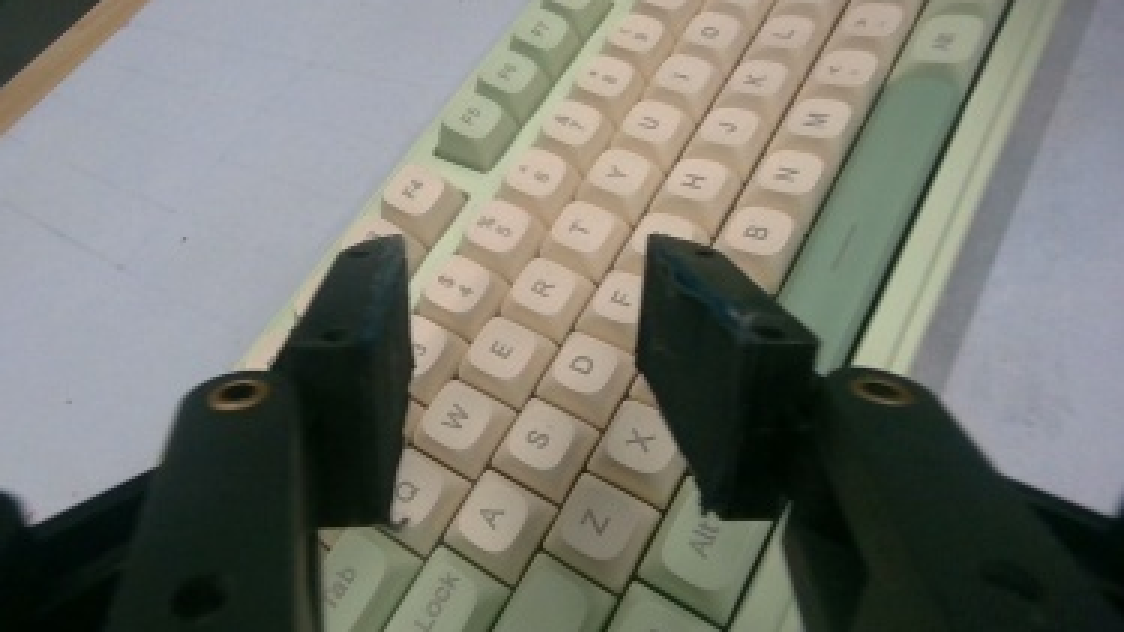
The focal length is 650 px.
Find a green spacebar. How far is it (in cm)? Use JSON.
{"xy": [867, 211], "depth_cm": 14.5}
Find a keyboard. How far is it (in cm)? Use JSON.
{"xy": [762, 115], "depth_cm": 16.8}
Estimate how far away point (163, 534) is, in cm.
5.7
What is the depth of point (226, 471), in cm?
6.5
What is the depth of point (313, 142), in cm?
26.1
